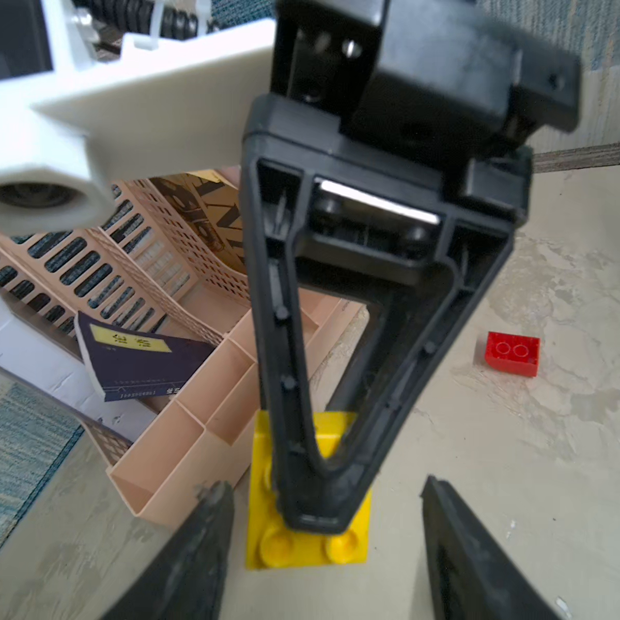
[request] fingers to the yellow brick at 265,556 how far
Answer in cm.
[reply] approximately 2 cm
